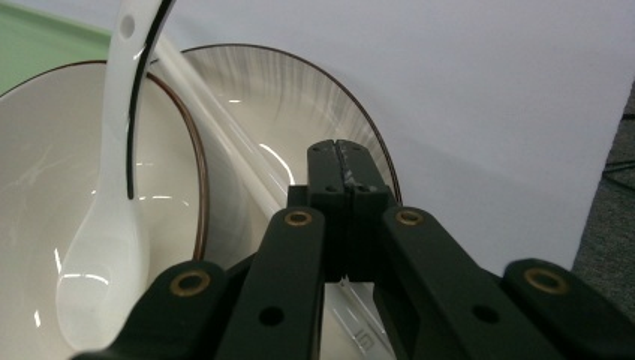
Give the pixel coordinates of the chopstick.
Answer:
(225, 128)

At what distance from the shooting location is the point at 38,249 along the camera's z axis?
5.06 inches

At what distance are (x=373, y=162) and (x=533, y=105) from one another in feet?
0.300

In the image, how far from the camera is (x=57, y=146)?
12.2 cm

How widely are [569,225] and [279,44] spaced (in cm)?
16.6

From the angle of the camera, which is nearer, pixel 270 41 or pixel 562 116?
pixel 562 116

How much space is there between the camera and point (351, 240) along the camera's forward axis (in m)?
0.085

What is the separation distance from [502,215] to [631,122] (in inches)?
37.11

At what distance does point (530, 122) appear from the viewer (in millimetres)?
137

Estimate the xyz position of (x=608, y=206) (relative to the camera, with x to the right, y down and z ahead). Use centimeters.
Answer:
(64.7, 5.9, 71.6)

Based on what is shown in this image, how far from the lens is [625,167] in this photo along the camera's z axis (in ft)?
2.413

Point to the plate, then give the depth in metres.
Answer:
(300, 98), 0.148 metres

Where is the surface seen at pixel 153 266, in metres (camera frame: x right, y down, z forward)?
(-0.077, 0.041, 0.153)

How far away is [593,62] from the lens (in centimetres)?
13.9

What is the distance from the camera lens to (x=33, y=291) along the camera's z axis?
5.01 inches

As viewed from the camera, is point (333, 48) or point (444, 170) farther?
point (333, 48)

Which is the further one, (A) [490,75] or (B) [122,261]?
(A) [490,75]

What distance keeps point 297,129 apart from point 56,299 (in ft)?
0.400

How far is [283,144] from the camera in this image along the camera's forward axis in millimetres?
155
